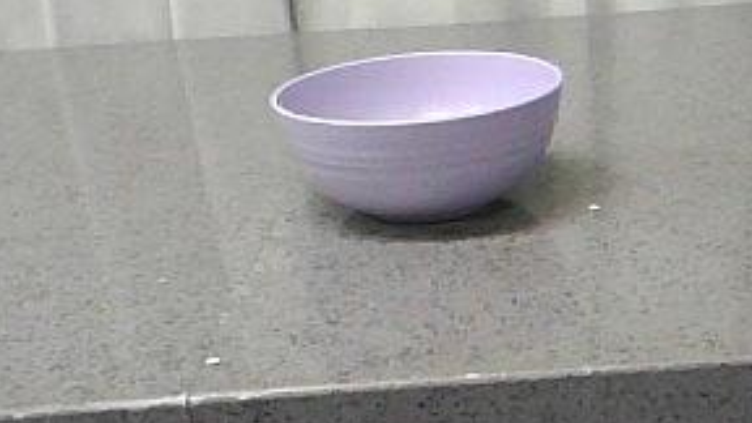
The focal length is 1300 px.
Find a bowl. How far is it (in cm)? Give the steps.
Pixel: (429, 134)
Endpoints: (291, 146), (552, 127)
Span in the image = sqrt((552 - 291)^2 + (146 - 127)^2) = 262 px
True span: about 11.4 cm
Distance from the camera = focal length * true span / span in the image = 1300 * 11.4 / 262 = 56.6 cm
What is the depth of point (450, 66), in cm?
65.9
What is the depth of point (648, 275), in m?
0.52
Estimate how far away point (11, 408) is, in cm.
44.7
